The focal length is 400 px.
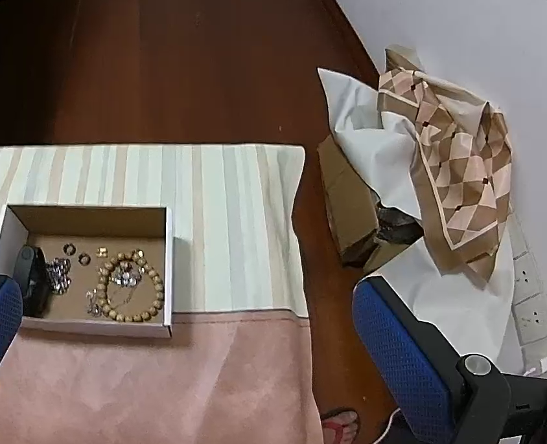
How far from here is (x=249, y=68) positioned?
1.230m

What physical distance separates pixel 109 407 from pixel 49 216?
214 mm

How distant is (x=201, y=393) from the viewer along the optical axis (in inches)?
14.94

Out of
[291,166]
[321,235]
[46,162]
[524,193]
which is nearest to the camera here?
[46,162]

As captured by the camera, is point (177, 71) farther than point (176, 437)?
Yes

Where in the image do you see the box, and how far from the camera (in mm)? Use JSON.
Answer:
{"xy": [168, 243], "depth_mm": 367}

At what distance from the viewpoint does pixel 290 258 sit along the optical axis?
1.641ft

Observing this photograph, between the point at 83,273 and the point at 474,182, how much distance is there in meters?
0.687

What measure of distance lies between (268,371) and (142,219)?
0.209 meters

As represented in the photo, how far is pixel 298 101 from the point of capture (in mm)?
1199

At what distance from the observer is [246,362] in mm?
403

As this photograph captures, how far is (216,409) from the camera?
375 millimetres

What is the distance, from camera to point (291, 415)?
38.7 cm

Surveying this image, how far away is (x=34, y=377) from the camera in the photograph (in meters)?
0.344

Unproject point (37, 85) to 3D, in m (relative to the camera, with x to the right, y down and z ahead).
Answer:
(-0.737, -0.423, 1.047)

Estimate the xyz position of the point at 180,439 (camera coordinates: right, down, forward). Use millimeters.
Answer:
(-80, 223, 354)

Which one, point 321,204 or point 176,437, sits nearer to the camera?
point 176,437

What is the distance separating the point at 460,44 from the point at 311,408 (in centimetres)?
81.5
